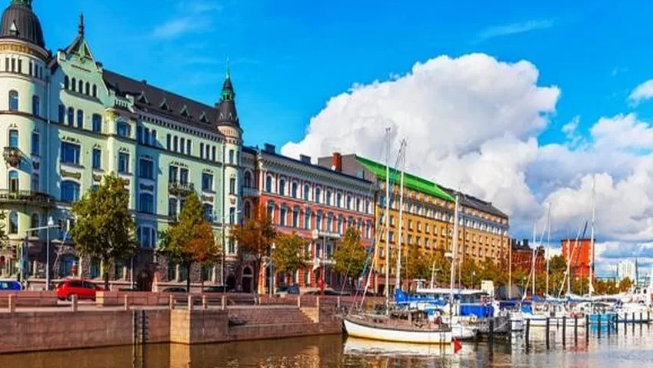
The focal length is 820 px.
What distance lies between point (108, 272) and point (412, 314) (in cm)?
2869

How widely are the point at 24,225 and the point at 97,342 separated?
2515 centimetres

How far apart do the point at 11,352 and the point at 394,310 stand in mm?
33143

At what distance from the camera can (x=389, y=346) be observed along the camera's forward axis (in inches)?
2428

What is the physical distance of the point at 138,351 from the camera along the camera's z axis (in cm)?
5074

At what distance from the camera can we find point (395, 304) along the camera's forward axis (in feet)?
248

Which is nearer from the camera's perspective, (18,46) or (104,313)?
(104,313)

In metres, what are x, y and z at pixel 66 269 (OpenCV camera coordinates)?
(-23.76, 7.84, 75.05)

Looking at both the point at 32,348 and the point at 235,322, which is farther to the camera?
the point at 235,322

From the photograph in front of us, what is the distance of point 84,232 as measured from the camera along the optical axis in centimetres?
6802

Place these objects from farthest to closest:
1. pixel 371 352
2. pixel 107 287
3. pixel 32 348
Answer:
pixel 107 287 → pixel 371 352 → pixel 32 348

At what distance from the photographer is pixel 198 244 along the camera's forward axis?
7901 centimetres

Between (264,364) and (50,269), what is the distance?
108ft

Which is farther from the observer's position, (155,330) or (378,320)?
(378,320)

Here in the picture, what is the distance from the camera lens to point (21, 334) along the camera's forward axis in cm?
4663

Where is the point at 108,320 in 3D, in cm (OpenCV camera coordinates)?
(-1367, 858, 5159)

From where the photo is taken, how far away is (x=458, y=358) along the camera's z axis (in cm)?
5578

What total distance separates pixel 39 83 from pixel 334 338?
114ft

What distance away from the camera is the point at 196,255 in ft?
261

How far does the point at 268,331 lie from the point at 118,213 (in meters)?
16.8

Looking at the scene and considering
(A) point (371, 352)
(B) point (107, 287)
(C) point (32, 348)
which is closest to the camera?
(C) point (32, 348)

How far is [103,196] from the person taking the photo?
69.0 m

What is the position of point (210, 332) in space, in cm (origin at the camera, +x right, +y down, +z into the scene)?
(-809, 1037, 5720)
